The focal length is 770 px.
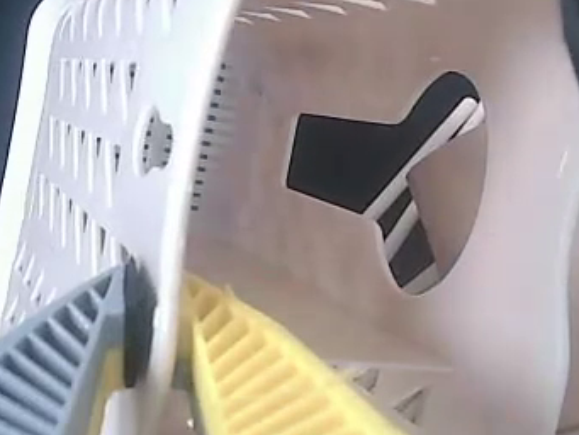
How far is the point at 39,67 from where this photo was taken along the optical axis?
29.2 centimetres

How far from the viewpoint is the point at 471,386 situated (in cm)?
20.3

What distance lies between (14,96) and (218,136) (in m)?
0.097

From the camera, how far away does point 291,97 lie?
10.10 inches

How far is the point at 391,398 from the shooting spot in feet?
0.689

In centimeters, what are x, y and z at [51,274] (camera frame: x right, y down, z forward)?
(-6.4, 1.5, 20.3)

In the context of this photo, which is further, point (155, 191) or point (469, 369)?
point (469, 369)

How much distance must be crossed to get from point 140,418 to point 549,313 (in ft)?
0.332

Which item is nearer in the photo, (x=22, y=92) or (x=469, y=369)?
(x=469, y=369)

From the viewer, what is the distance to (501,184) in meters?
0.194

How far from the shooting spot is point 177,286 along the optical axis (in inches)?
4.92

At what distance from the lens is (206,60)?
125 mm

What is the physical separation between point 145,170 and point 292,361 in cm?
5.3

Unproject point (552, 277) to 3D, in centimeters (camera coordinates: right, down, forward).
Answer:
(5.9, 1.3, 18.4)

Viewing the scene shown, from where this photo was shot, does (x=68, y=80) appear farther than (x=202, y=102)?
Yes

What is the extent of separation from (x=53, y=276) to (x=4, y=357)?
0.328 feet

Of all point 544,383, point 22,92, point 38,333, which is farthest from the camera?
point 22,92

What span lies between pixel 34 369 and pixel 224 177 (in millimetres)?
168

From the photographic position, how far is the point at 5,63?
299mm

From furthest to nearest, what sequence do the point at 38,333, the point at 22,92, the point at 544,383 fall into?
the point at 22,92 > the point at 544,383 > the point at 38,333

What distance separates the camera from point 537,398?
0.611 feet

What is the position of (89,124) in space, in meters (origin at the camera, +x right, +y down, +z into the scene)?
(-0.051, -0.024, 0.193)
